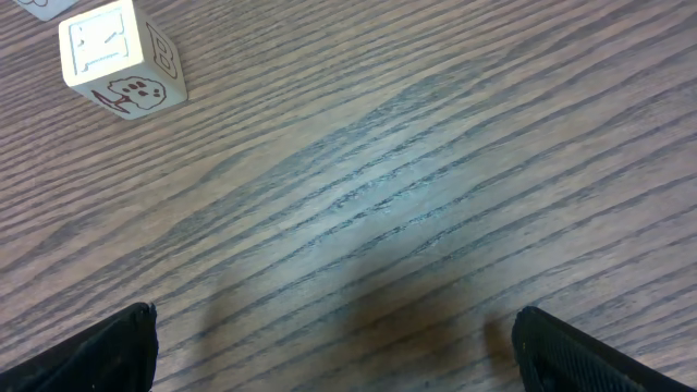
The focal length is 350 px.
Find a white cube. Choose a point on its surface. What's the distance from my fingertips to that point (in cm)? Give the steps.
Where the fingertips would meet: pixel (344, 323), depth ≈ 9.5 cm
White cube: pixel (120, 56), depth ≈ 12.6 cm
Forward = object depth − fingertip depth = 12.6 − 9.5 = 3.1 cm
Right of the fingertips ≈ -8.1 cm
Down from the fingertips ≈ -8.5 cm
Straight-line distance = √(forward² + right² + down²) = √(3.1² + (-8.1)² + (-8.5)²) = 12.1 cm
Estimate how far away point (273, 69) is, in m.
0.153
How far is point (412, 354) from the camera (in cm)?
12.3
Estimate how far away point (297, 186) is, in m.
0.140
